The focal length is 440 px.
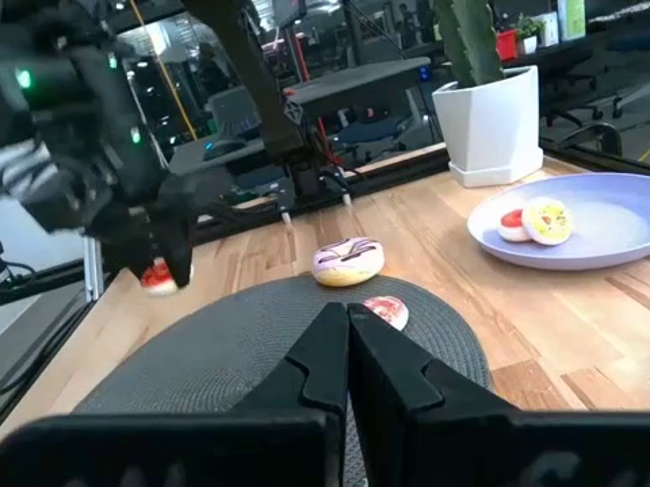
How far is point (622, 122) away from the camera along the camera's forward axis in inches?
132.30

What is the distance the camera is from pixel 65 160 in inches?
11.91

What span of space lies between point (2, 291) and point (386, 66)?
1167mm

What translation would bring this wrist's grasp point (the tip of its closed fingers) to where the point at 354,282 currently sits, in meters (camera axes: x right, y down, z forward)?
(0.024, 0.022, 0.361)

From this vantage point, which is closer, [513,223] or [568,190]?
[513,223]

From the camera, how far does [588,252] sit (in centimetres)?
41.0

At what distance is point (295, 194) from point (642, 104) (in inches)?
152.78

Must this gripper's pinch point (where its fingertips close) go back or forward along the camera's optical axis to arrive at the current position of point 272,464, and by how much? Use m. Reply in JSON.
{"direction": "back", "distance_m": 0.074}

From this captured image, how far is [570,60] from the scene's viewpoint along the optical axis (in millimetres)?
2294

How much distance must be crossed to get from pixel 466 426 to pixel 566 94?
415.4cm

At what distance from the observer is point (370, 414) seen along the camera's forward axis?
3.13 inches

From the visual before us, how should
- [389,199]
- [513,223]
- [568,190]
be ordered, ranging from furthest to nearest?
[389,199], [568,190], [513,223]

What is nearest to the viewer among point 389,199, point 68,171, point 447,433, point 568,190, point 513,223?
point 447,433

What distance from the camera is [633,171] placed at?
532 mm

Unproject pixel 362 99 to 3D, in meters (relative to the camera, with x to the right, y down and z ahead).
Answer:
(0.099, -0.386, 1.188)

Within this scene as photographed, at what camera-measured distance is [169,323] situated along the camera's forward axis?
1.707 feet

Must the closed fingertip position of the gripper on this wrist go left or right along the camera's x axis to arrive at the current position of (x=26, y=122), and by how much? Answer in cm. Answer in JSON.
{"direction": "left", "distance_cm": 20.0}

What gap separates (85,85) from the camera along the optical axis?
12.25 inches

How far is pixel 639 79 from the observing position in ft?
11.713

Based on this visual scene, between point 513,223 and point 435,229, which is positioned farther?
point 435,229

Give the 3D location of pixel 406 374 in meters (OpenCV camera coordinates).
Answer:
(0.013, 0.020, 0.069)

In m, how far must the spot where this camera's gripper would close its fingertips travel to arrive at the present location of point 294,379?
0.044

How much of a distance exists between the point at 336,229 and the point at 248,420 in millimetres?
620

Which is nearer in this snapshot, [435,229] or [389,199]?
[435,229]

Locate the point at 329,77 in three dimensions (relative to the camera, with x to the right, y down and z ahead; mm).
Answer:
(15, -565, 1506)

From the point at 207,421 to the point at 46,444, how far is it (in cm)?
1.3

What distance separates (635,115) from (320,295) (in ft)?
12.692
